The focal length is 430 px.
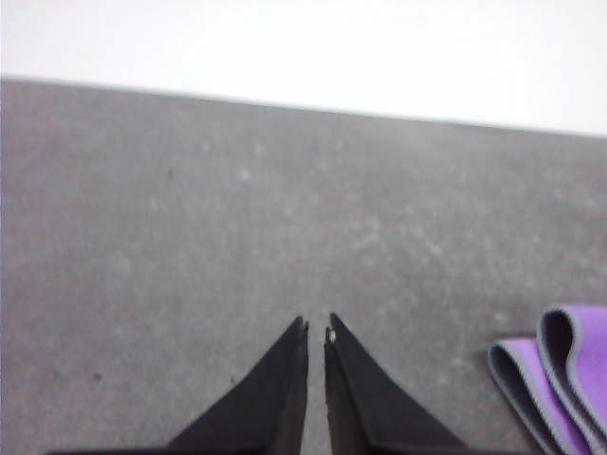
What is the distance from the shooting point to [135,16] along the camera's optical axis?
24.55 inches

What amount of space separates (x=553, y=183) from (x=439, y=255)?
0.987 ft

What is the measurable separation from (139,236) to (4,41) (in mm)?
483

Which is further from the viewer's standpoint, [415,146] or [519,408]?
[415,146]

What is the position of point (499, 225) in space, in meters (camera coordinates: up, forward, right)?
(0.002, 0.466, 0.198)

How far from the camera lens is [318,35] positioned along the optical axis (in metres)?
0.670

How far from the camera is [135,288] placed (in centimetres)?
30.5

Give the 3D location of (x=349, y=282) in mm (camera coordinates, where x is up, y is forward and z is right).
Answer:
(-45, 344, 27)

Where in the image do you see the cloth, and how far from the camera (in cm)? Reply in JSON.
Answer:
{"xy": [560, 380], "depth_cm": 26.1}

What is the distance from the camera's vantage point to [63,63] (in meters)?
0.643

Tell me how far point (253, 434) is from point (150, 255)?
0.292 meters

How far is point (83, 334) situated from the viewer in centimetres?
26.5

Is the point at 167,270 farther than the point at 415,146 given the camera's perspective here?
No

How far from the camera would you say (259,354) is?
27.0 cm

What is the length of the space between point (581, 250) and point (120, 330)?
0.432 meters

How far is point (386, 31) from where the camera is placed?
67.9 cm

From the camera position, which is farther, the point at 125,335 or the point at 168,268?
the point at 168,268

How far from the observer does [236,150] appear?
539 millimetres
